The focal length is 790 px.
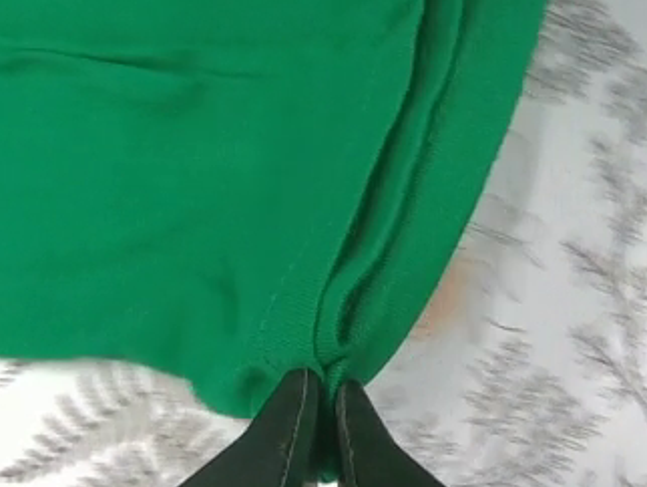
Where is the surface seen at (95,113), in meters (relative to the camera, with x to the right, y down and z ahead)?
(-0.069, -0.039, 0.242)

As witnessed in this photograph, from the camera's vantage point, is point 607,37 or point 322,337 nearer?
point 322,337

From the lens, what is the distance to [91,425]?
0.24 m

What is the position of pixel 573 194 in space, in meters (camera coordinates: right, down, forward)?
(0.074, -0.014, 0.235)

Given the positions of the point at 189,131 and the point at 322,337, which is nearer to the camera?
the point at 322,337

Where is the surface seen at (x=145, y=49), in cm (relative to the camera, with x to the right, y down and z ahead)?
(-5.4, -5.8, 24.2)

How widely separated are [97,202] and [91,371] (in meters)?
0.05

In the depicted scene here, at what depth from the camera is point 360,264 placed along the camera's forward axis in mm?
147

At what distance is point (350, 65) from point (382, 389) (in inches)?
3.82

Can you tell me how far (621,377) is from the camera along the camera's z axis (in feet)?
0.76

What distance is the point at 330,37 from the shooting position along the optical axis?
0.786 ft

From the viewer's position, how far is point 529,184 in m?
0.24

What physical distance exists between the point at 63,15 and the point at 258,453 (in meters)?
0.19

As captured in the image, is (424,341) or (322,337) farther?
(424,341)

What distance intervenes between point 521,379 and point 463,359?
0.02 meters

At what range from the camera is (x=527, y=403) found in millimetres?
233

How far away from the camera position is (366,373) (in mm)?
149

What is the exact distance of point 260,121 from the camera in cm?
24.0

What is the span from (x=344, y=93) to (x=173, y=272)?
74mm

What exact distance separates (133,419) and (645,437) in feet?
0.51

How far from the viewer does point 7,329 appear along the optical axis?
0.24 meters
